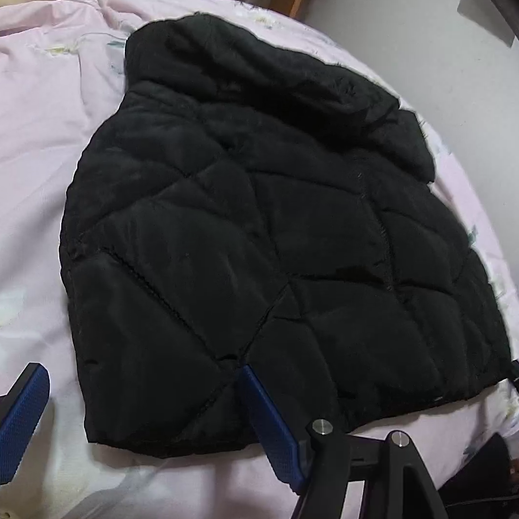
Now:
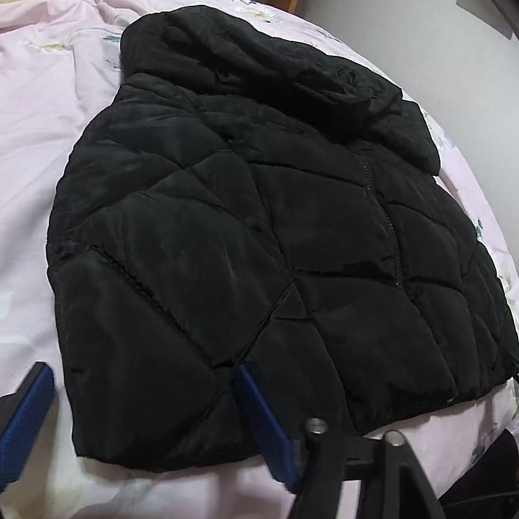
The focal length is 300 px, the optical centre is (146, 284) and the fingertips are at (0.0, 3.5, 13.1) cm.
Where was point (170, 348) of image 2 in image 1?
[176, 343]
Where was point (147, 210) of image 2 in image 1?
[153, 216]
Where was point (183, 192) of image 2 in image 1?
[187, 200]
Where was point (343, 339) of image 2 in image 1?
[335, 338]
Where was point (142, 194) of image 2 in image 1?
[149, 201]
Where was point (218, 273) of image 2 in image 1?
[220, 276]
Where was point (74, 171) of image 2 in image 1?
[83, 177]
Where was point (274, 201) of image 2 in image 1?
[271, 208]
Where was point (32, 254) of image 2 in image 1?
[43, 255]
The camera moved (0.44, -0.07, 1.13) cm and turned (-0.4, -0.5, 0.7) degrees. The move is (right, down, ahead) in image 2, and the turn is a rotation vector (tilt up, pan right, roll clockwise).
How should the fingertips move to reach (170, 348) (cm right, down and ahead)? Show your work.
Same point in image 1: (176, 343)
Lens distortion: small
With the camera's turn undone = (176, 343) rotated by (0.4, 0.5, -0.7) degrees = (179, 340)
Disparity in x = 179 - 170 = 9 px, too small to triangulate
Estimated depth ~ 11.2 cm
Right of the camera = (x - centre x) * depth / focal length = (170 - 146) * 11.2 / 300 = 0.9 cm
Down from the camera = (y - centre y) * depth / focal length = (348 - 284) * 11.2 / 300 = 2.4 cm
From the fingertips = (right, down, depth) - fingertips = (0.9, 2.4, 11.2) - (0.0, 3.5, 13.1) = (0.9, -1.1, -1.9) cm
Between the fingers? maybe
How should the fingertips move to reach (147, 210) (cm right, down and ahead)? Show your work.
Same point in image 1: (153, 216)
Lens distortion: small
With the camera's turn undone = (153, 216) rotated by (0.4, 0.5, -0.7) degrees = (155, 214)
Disparity in x = 155 - 147 = 8 px, too small to triangulate
Estimated depth ~ 14.1 cm
Right of the camera = (x - centre x) * depth / focal length = (147 - 146) * 14.1 / 300 = 0.0 cm
Down from the camera = (y - centre y) * depth / focal length = (210 - 284) * 14.1 / 300 = -3.5 cm
From the fingertips = (right, down, depth) - fingertips = (0.0, -3.5, 14.1) - (0.0, 3.5, 13.1) = (0.0, -7.0, 1.0) cm
Between the fingers? no
